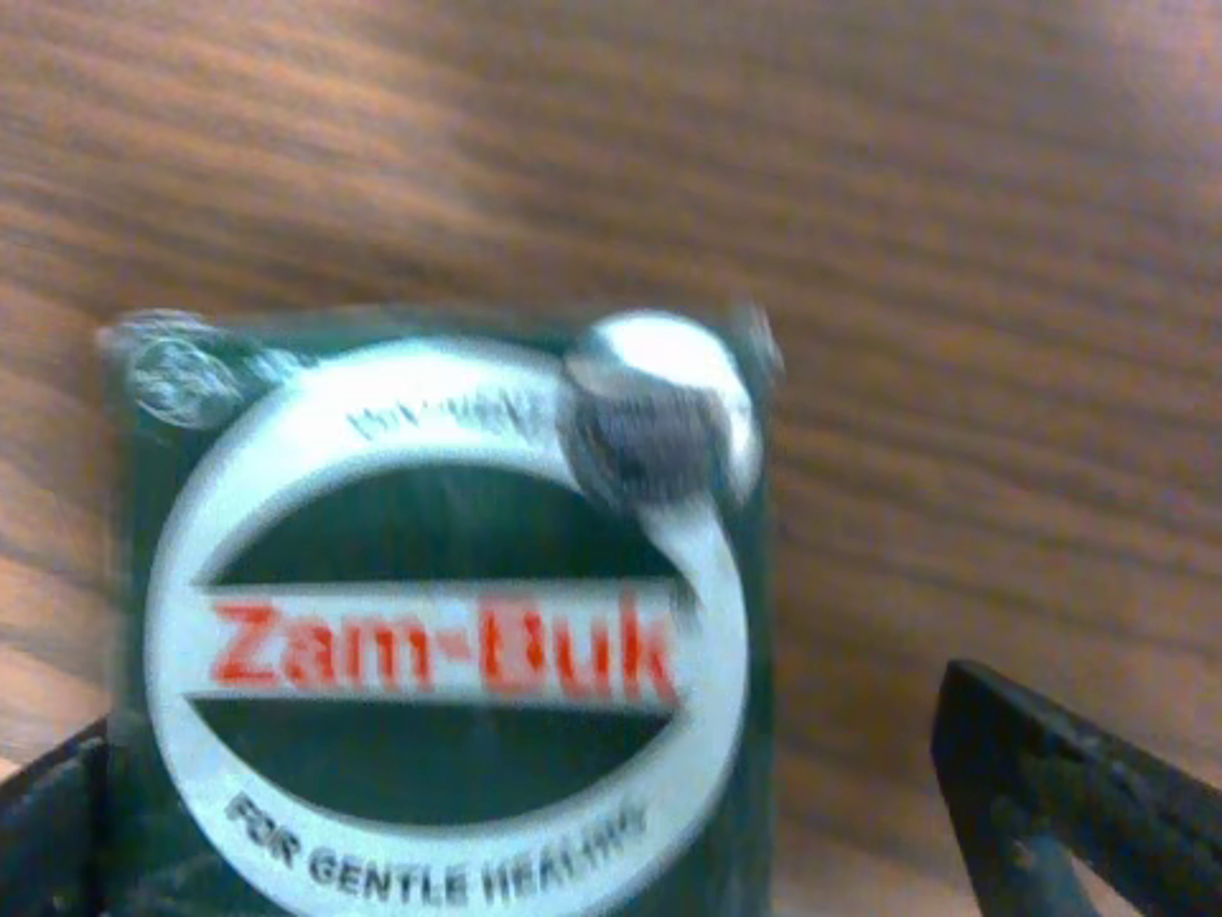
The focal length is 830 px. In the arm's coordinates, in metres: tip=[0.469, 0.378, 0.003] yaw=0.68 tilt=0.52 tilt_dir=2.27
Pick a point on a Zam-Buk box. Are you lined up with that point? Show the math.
Zam-Buk box: at (444, 722)
Going straight down, the gripper lands at: (533, 758)
Error right in the image ~ -0.008 m
Error up in the image ~ 0.008 m
Image right, in the arm's axes = (cos(yaw), sin(yaw)) = (cos(0.68), sin(0.68)) = (0.778, 0.629)
Image up, in the arm's axes = (-sin(yaw), cos(yaw)) = (-0.629, 0.778)
Move = error right * image right + error up * image up = -0.008 * (0.778, 0.629) + 0.008 * (-0.629, 0.778) = (-0.011, 0.001) m
New position = tip + move = (0.469, 0.378) + (-0.011, 0.001) = (0.458, 0.379) m
Length of the move = sqrt((-0.011)**2 + 0.001**2) = 0.011 m
Lined up (within 0.02 m)? 0.011 < 0.02, so yes
